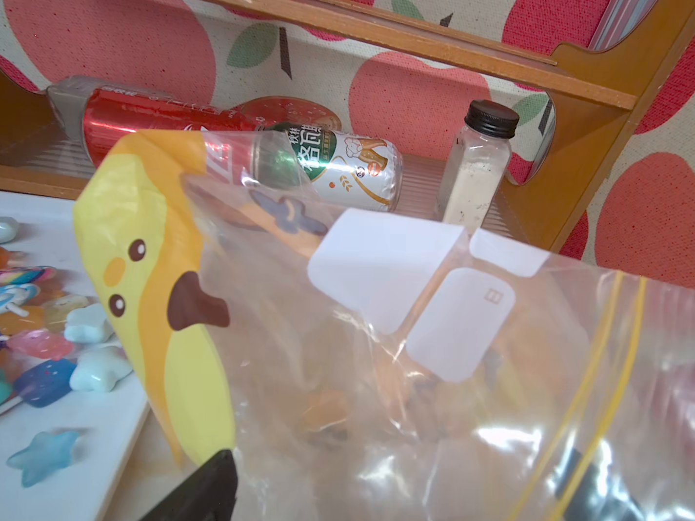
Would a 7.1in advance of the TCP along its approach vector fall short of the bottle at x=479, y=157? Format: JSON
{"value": true}
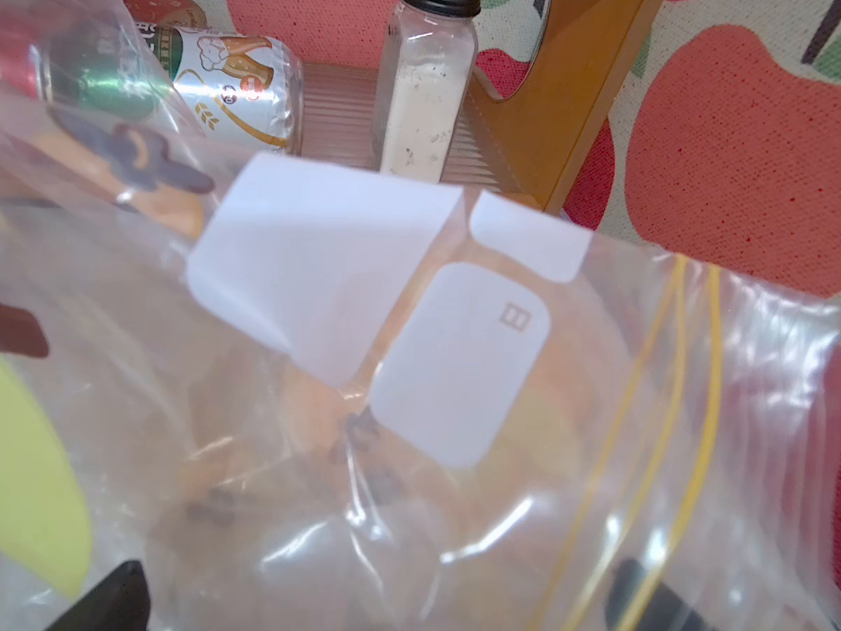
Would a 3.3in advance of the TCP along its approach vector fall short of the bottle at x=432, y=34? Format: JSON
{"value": true}
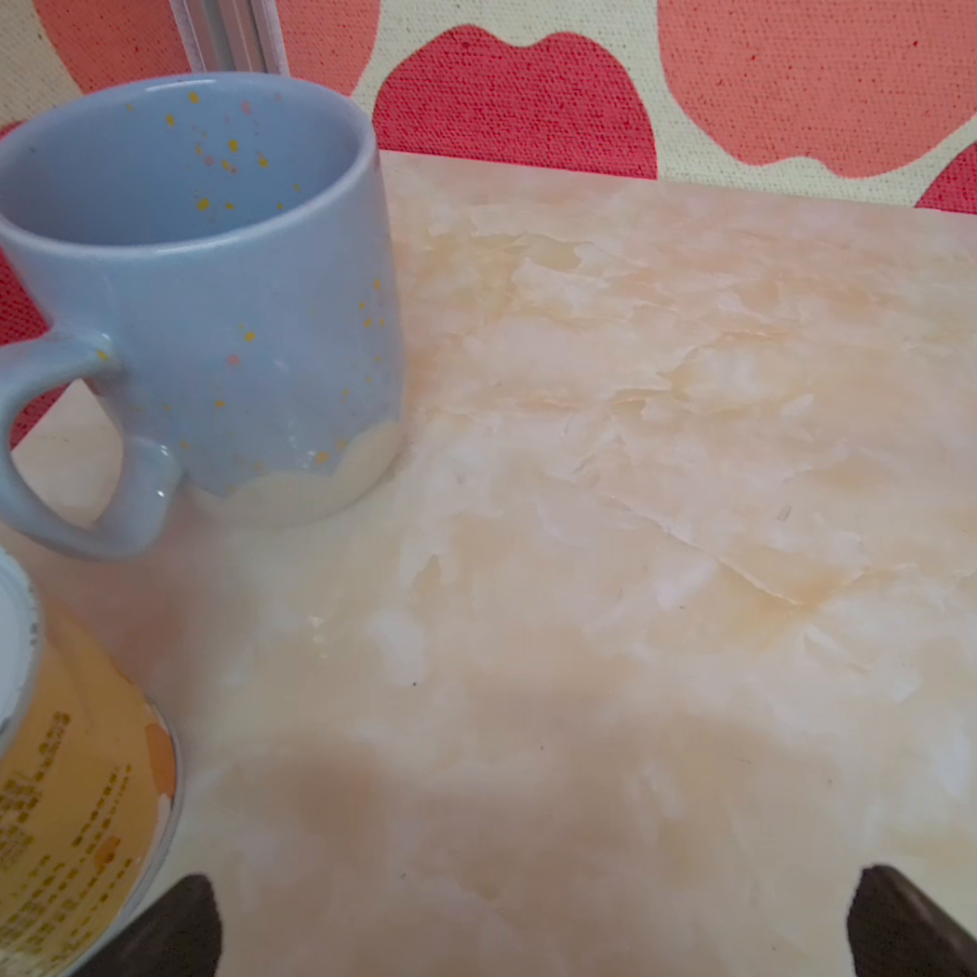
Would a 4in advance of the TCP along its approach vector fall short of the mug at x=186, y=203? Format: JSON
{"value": true}
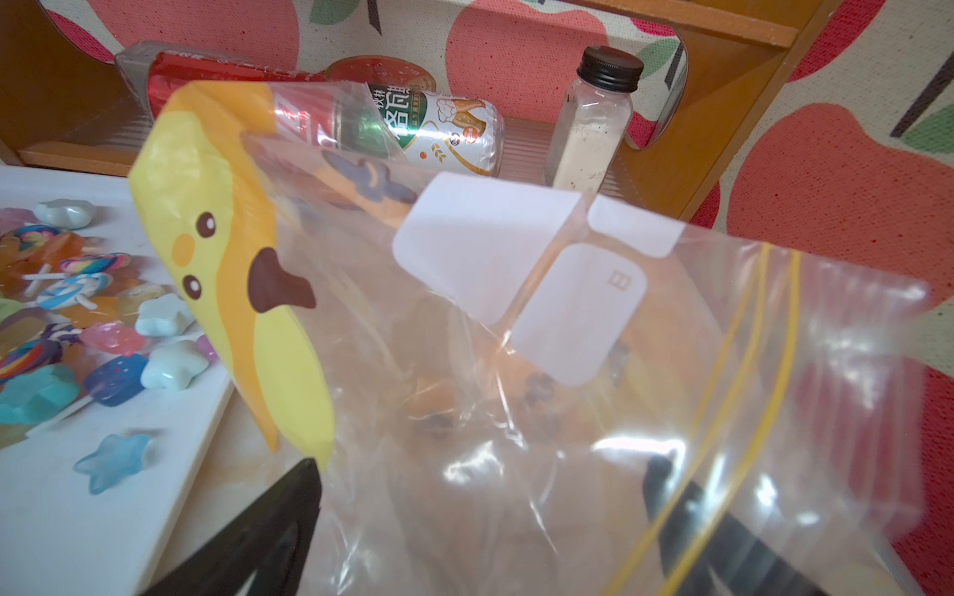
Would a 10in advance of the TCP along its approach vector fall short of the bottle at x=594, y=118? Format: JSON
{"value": false}
